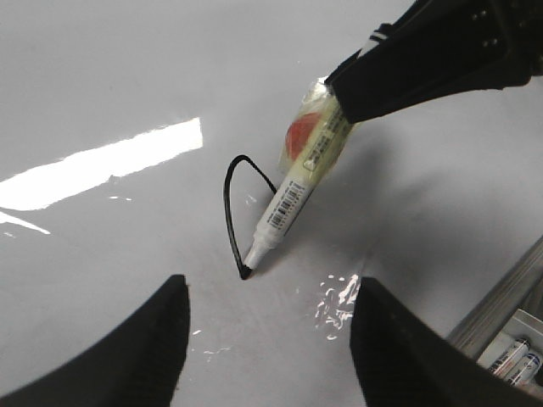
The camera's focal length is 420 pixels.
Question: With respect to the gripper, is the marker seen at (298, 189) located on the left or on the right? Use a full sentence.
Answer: In this image, the marker seen at (298, 189) sits on the gripper's right.

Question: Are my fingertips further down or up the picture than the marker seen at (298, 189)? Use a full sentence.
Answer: In the picture, the fingertips appear further down.

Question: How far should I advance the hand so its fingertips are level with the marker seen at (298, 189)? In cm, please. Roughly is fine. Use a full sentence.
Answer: Measured along the approach axis, the fingertips are short of the marker seen at (298, 189) by 9cm.

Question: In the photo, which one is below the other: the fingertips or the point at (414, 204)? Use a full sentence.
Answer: In the photo, the fingertips are below the point at (414, 204).

